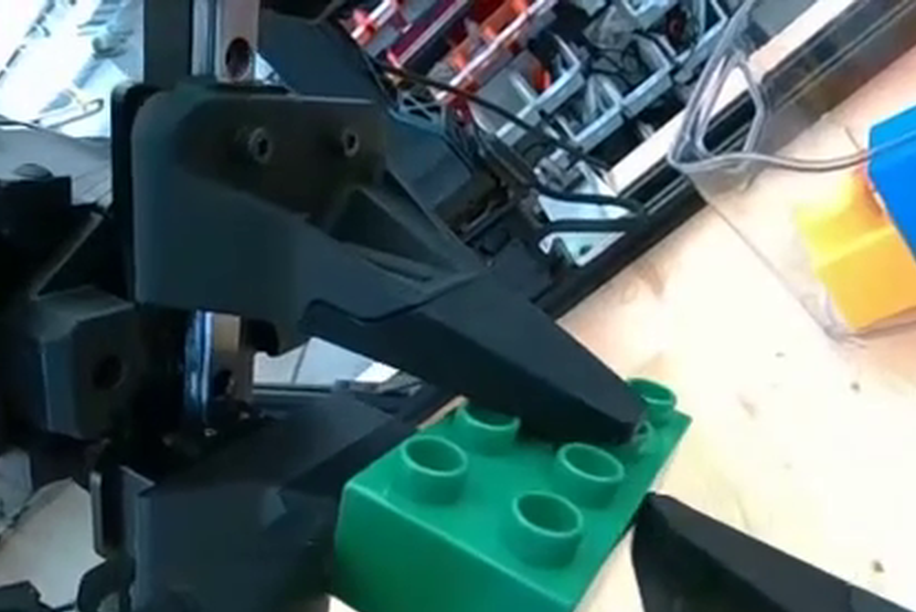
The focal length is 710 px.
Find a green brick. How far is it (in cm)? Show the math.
Position in the image: (488, 511)
Opposite edges: (400, 444), (606, 559)
Span in pixels = sqrt((606 - 400)^2 + (559 - 444)^2) = 236 px
Physical span ≈ 2.9 cm
Depth = focal length * physical span / span in pixels = 710 * 2.9 / 236 = 8.7 cm
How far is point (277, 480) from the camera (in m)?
0.131
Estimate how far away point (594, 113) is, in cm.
193.0
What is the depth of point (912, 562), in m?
0.218
